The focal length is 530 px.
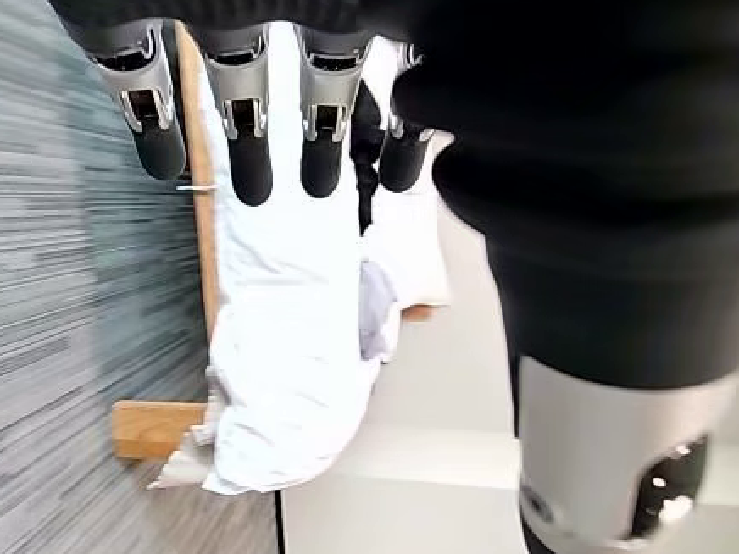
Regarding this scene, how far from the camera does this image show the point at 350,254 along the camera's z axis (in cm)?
114.6

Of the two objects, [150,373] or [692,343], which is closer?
[692,343]

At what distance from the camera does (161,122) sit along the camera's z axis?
153 millimetres

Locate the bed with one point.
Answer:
[283,382]

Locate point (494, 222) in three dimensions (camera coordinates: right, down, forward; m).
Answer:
(0.016, -0.007, 0.073)

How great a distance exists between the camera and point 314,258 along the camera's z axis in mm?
1131

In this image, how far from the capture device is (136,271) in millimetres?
1369

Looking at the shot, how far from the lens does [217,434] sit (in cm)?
122.8

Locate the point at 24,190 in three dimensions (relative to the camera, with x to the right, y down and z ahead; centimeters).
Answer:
(-67.2, -16.9, 97.2)

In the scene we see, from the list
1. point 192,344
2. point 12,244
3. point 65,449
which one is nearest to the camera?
point 12,244

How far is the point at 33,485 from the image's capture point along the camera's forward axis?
102.3cm

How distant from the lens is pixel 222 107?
160mm

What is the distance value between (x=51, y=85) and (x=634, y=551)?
125.4 centimetres

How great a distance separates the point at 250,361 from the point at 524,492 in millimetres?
1121

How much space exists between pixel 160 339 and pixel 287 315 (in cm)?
55.9

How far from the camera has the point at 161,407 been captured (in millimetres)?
1306

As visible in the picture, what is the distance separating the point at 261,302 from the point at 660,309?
44.17 inches

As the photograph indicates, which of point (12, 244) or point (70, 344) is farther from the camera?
point (70, 344)
